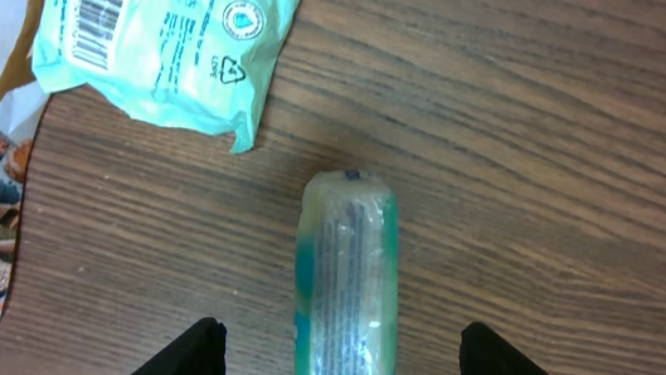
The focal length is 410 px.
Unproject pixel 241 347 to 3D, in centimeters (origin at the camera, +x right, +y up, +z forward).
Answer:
(-3.7, -6.4, 16.5)

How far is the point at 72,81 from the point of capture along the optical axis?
152mm

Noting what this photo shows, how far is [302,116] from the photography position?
15.7 centimetres

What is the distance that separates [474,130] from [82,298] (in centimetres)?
16.6

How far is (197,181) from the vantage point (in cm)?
15.9

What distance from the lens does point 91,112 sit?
0.157m

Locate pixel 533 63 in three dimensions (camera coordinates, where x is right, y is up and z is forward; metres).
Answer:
(0.078, 0.048, 0.154)

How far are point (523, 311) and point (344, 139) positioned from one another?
0.102 meters

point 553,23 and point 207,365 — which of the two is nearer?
point 207,365

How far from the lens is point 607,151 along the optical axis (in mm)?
157

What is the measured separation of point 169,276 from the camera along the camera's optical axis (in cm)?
16.2

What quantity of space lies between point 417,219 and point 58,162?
138mm

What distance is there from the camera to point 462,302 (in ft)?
0.534

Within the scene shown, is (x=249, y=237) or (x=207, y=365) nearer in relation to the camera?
(x=207, y=365)

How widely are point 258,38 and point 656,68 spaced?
154 mm

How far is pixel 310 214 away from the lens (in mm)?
116

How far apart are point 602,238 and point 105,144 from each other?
0.199 m

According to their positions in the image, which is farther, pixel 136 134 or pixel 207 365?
pixel 136 134

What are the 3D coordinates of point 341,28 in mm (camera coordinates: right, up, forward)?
(4, 60, 154)

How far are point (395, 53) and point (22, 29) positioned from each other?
12.9 cm

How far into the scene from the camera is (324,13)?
15.3 centimetres
